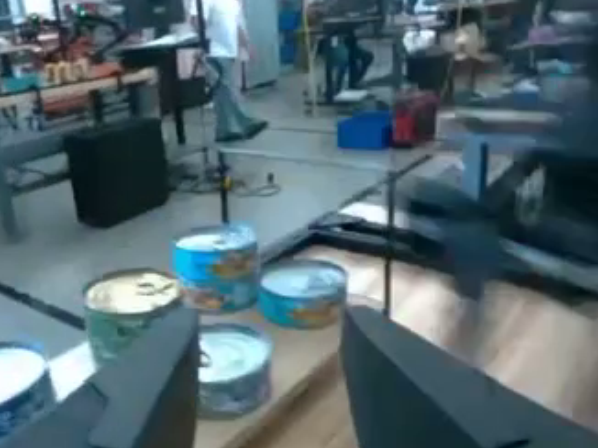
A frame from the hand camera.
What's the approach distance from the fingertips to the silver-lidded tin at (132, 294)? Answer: About 14.0 inches
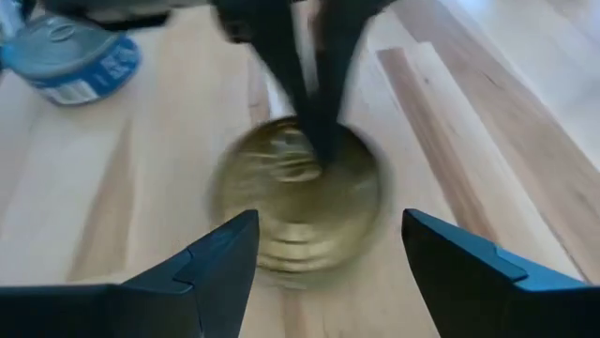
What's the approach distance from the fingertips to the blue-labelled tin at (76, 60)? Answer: About 5.2 inches
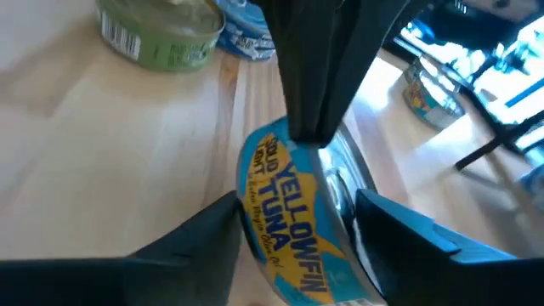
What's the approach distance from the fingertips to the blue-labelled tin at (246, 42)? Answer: About 6.4 inches
